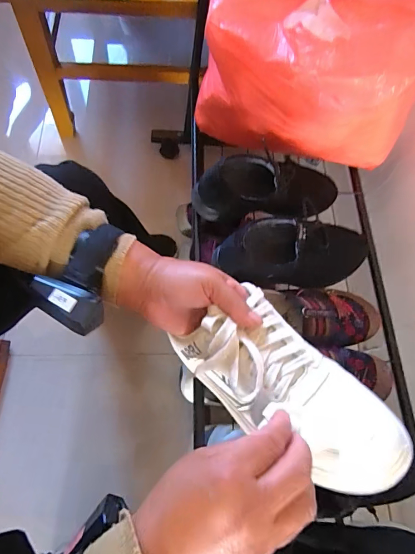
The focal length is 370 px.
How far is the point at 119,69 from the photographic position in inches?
29.90

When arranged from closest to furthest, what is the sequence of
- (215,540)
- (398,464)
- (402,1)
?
(215,540)
(398,464)
(402,1)

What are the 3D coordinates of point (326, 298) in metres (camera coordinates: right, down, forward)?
(0.169, 0.025, 0.554)

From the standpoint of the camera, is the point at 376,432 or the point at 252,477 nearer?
the point at 252,477

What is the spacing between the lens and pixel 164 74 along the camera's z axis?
760 mm

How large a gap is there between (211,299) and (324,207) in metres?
0.39

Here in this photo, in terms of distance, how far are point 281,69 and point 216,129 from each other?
0.20 m

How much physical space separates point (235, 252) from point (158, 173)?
54.5 cm

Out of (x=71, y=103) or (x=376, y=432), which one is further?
(x=71, y=103)

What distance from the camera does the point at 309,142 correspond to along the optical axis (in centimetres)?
57.4

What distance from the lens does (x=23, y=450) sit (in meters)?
0.84

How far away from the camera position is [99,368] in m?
1.02

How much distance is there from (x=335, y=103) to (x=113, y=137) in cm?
63.1

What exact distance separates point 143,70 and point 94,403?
2.773 ft

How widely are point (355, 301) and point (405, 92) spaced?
29.3 cm

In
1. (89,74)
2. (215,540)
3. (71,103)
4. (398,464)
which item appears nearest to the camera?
(215,540)

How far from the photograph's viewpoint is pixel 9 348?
30.03 inches

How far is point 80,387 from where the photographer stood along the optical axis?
98.6 cm

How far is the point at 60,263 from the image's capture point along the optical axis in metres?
0.33

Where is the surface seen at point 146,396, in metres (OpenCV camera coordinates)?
(-0.177, 0.323, 1.073)

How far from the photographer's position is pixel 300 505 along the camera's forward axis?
0.25 metres

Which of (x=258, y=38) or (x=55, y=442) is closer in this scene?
(x=258, y=38)

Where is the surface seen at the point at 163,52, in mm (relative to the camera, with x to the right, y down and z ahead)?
(-172, -861, 1310)
